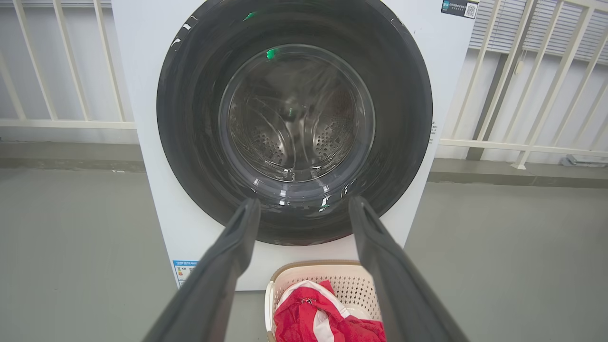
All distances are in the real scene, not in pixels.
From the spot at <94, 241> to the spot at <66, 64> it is 41 inches.
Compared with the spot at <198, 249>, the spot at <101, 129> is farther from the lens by 32 inches.
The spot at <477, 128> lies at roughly 62 inches from the camera.
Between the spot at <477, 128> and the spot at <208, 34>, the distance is 71 inches.
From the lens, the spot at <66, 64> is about 45 inches away.
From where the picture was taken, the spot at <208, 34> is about 14 inches away.
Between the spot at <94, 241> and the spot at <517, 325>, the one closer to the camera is the spot at <517, 325>.
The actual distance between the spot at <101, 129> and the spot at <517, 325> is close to 85 inches.
